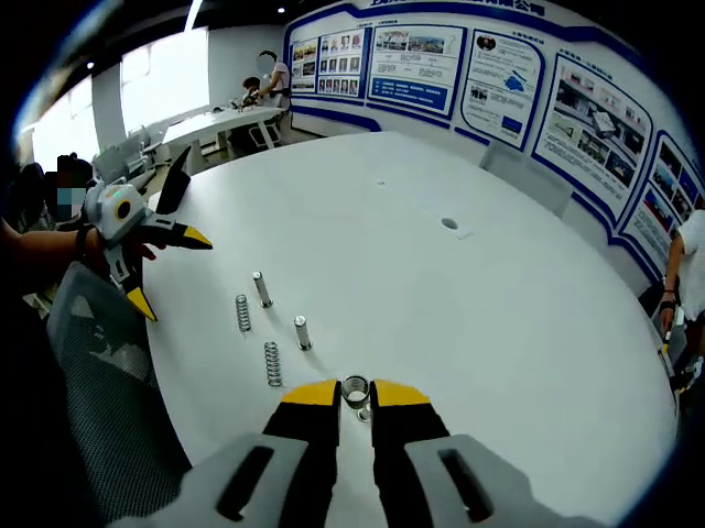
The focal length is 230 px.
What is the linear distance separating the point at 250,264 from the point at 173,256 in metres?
0.179

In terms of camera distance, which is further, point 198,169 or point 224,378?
point 198,169

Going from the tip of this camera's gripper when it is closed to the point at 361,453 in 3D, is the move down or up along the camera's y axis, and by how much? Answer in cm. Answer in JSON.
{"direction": "down", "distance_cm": 12.3}

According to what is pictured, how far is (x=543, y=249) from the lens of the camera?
468mm

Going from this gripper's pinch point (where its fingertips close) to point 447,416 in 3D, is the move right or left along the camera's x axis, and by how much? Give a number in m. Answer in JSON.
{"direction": "right", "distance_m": 0.099}

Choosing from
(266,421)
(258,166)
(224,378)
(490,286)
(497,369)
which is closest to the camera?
(266,421)

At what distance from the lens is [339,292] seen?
0.323 meters

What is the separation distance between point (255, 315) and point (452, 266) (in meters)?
0.323

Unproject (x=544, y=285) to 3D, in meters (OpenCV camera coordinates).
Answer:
(0.398, 0.030, 0.372)

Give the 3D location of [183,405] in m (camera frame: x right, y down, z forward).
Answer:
(-0.205, 0.159, 0.181)

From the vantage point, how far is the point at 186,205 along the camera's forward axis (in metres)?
0.460

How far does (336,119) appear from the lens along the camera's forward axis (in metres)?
2.916

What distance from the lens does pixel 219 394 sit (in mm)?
204

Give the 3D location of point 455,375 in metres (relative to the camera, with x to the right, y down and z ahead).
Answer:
(0.122, 0.129, 0.247)

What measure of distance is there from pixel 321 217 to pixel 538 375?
0.476 meters

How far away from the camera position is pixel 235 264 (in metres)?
0.340

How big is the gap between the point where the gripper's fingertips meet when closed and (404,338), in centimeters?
16.7

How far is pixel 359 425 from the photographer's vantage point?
0.203 metres

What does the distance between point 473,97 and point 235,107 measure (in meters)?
2.798

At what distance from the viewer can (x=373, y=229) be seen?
432mm

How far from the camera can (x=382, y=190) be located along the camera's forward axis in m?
0.546

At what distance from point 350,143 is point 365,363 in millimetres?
846

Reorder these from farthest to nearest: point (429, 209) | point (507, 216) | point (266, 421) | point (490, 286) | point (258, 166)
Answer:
point (258, 166) > point (507, 216) > point (429, 209) > point (490, 286) > point (266, 421)

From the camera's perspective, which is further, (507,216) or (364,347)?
(507,216)

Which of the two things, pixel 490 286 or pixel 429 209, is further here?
pixel 429 209

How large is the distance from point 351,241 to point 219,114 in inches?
107.26

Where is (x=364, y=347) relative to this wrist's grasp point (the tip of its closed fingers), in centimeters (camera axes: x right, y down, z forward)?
(0.5, 3.0, 14.4)
